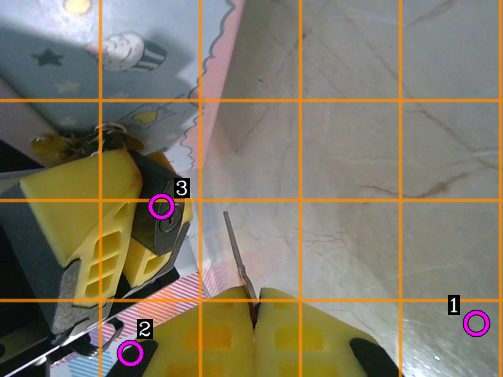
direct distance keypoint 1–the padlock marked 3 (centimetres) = 8.8
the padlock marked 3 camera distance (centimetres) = 10.3
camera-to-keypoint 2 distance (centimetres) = 6.1
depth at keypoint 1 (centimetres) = 6.1
